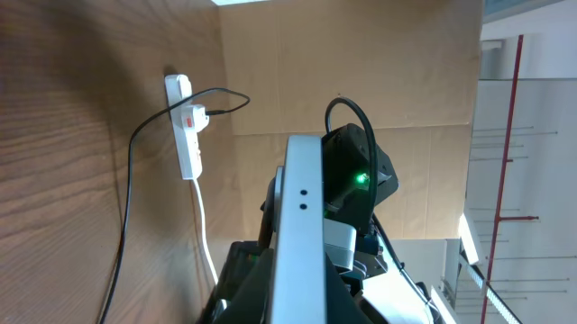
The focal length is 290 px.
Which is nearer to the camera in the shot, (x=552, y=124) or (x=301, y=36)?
(x=301, y=36)

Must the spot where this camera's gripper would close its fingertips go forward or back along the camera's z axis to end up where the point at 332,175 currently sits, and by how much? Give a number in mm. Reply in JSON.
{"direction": "forward", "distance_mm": 154}

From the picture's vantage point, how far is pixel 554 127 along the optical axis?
270.8 centimetres

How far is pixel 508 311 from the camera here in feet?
8.47

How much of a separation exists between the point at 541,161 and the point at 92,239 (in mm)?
3627

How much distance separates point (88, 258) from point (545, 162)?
3.66 meters

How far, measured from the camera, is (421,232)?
102.3 centimetres

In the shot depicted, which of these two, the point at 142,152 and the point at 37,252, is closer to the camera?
the point at 37,252

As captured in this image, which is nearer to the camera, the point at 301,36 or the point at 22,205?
the point at 22,205

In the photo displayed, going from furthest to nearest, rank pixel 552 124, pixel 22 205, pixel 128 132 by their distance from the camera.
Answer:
pixel 552 124, pixel 128 132, pixel 22 205

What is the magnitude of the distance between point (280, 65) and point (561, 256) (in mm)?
3758

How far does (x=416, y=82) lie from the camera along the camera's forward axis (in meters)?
0.89

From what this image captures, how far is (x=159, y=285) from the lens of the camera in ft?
1.59

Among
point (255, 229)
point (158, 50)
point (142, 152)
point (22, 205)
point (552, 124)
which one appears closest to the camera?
point (22, 205)

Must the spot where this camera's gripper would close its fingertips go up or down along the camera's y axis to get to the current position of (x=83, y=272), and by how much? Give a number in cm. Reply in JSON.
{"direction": "down", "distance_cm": 9.1}

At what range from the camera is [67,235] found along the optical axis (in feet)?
1.01

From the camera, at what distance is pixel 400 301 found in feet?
1.12

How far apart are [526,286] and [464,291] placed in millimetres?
600

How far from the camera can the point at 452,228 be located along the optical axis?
1.00m

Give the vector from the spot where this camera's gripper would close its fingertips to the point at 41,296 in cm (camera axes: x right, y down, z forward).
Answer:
(-23.6, 9.4, 18.0)

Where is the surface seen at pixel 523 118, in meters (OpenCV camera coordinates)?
(2.184, -0.413, 2.722)

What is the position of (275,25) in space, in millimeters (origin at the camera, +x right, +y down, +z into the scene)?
(-47, -418, 891)

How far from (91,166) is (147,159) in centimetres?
12.3

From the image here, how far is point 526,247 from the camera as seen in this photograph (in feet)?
10.01

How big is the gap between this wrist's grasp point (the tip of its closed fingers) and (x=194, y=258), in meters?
0.60

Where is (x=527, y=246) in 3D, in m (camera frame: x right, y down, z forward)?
(2.492, 0.884, 3.046)

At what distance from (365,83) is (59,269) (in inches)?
33.35
